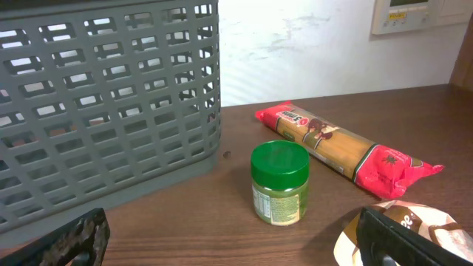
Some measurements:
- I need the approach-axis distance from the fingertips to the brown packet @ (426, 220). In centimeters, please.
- Approx. 10.8 centimeters.
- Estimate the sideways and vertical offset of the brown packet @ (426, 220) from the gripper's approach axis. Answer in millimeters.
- 190 millimeters right; 107 millimeters down.
